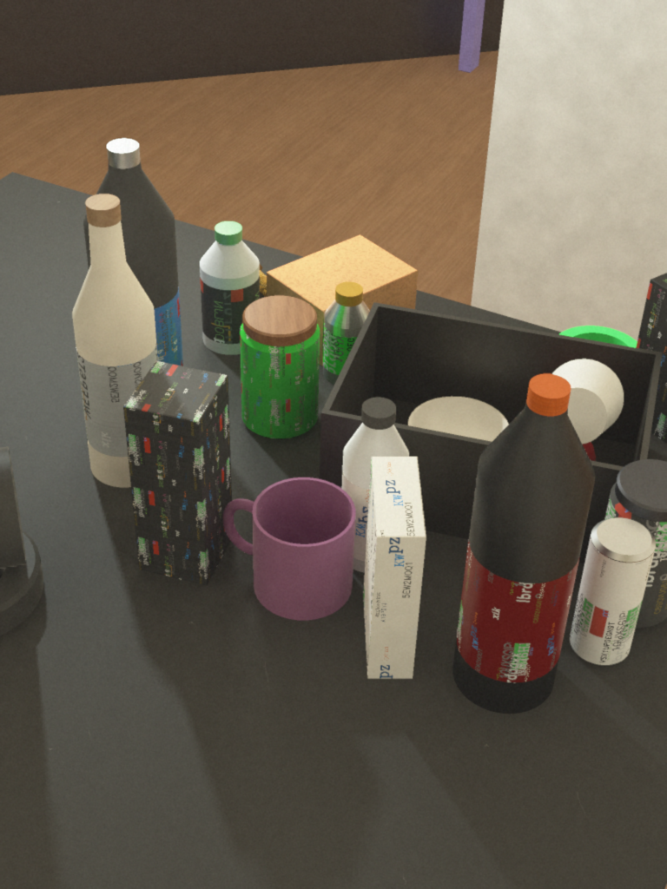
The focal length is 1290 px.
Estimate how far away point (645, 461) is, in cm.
112.5
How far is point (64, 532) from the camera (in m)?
1.247
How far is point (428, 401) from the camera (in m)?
1.353
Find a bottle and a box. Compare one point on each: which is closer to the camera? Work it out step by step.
Bottle: pixel (342, 327), depth ≈ 139.4 cm
Box: pixel (393, 566), depth ≈ 102.9 cm
Depths: 102.9 < 139.4
Closer: box
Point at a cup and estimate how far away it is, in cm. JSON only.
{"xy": [591, 397], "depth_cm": 118.7}
